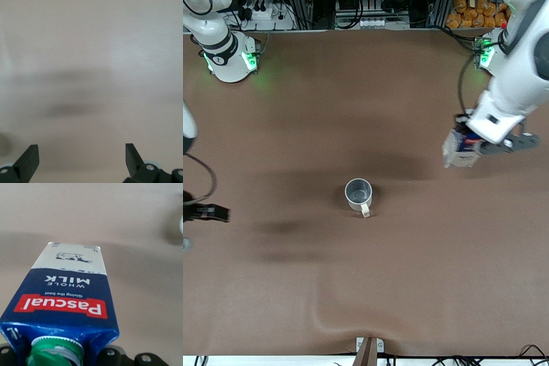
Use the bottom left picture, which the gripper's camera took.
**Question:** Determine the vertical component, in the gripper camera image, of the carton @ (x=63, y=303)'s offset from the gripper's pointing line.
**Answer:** Up: 42mm.

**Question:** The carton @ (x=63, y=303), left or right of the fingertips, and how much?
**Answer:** Right: 3mm.

